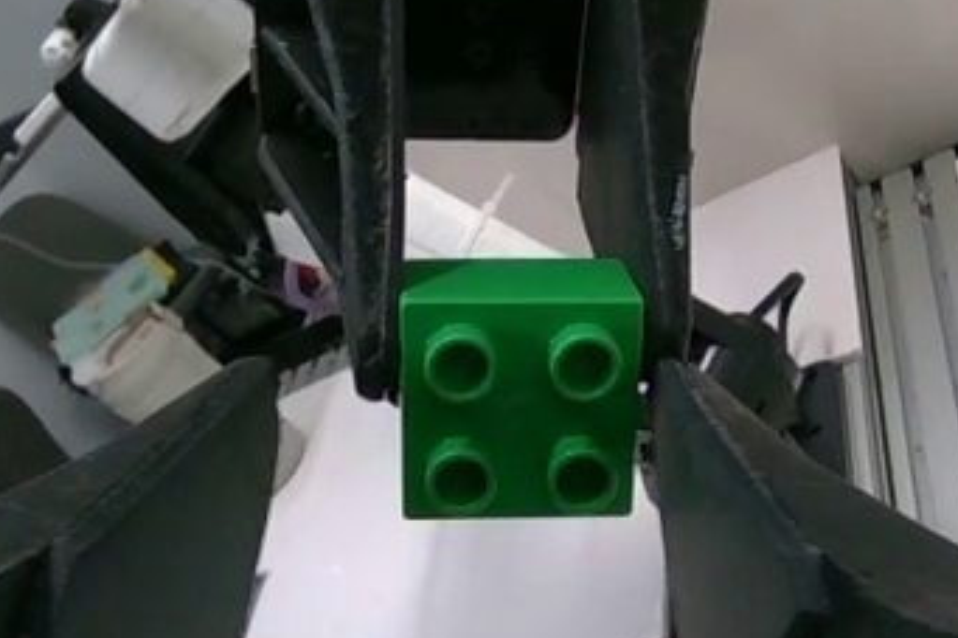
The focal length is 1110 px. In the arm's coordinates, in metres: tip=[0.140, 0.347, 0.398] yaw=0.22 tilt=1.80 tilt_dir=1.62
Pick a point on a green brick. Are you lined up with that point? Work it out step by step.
Green brick: at (521, 349)
Spot straight below the gripper: (461, 383)
Offset right in the picture ≈ 0.011 m
Offset up in the picture ≈ -0.004 m
Picture right, in the arm's axes = (cos(yaw), sin(yaw)) = (cos(0.22), sin(0.22)) = (0.976, 0.218)
Picture up, in the arm's axes = (-sin(yaw), cos(yaw)) = (-0.218, 0.976)
Move = offset right × picture right + offset up × picture up = 0.011 × (0.976, 0.218) + (-0.004) × (-0.218, 0.976) = (0.012, -0.002) m
New position = tip + move = (0.140, 0.347) + (0.012, -0.002) = (0.152, 0.345) m
Length of the move = √(0.012² + (-0.002)²) = 0.012 m
Lined up (within 0.02 m)? 0.012 < 0.02, so yes
